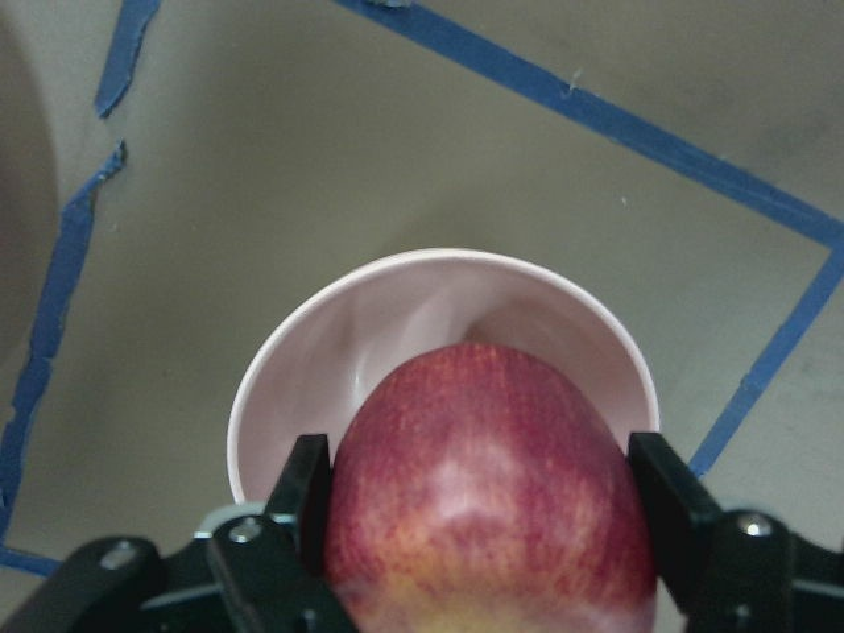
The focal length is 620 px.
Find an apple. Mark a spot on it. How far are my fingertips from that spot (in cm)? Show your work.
Where the fingertips would meet: pixel (477, 464), depth ≈ 15.9 cm
Apple: pixel (484, 511), depth ≈ 11.2 cm
Ahead = object depth − fingertip depth = 11.2 − 15.9 = -4.7 cm
Right of the fingertips ≈ -0.2 cm
Down from the fingertips ≈ -0.3 cm
Total distance = √(ahead² + right² + down²) = √((-4.7)² + (-0.2)² + (-0.3)²) = 4.7 cm
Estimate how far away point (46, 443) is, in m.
0.22
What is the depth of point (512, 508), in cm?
11.2
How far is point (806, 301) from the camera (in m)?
0.22
